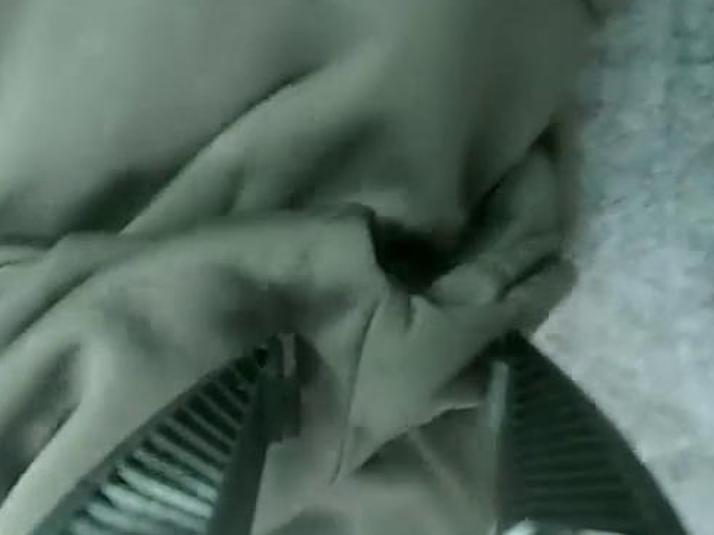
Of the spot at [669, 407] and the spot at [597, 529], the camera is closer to the spot at [597, 529].
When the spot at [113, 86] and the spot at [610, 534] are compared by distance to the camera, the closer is the spot at [610, 534].
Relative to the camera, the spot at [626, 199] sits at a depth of 0.120 m.
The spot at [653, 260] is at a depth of 0.125 m.
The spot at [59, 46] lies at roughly 0.109 m from the camera.
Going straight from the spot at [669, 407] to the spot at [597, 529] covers 0.063 m.
